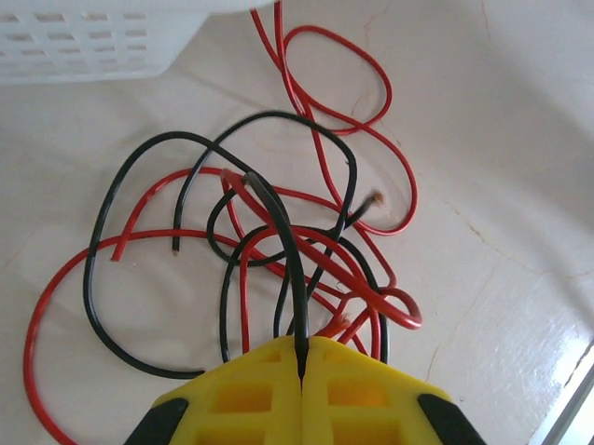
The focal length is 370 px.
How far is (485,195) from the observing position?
0.237m

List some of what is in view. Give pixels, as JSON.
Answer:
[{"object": "thin red flexible wire", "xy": [389, 92]}, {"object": "thin black flexible wire", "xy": [289, 255]}]

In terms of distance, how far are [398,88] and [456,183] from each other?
70 millimetres

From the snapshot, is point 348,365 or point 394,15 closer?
point 348,365

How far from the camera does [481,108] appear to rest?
247mm

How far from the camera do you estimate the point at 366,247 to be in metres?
0.202

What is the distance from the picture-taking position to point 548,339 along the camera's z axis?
238 mm

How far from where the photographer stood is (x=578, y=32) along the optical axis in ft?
0.971

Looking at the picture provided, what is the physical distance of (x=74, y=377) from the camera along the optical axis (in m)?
0.148

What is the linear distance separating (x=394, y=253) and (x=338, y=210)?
42 mm

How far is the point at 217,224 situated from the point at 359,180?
8.3cm

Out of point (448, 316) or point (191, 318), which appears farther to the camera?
point (448, 316)

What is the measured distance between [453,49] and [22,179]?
0.260m

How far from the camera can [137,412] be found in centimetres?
15.4

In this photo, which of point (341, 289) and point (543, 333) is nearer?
point (341, 289)

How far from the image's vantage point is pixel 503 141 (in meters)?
0.250

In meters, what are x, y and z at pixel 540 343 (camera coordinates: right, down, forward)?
(0.157, 0.079, 0.235)

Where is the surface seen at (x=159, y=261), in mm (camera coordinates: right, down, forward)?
(-62, 18, 166)
